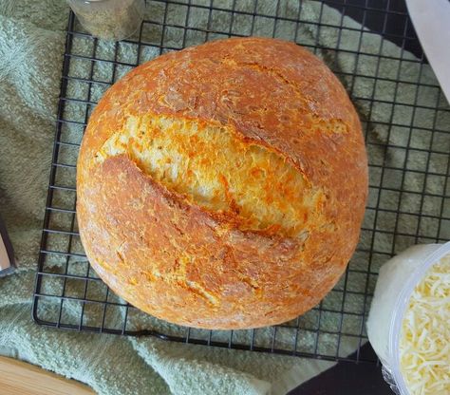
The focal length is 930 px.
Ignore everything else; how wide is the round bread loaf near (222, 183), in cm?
Around 22.0 cm.
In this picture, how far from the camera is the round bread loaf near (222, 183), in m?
Around 0.662 m.
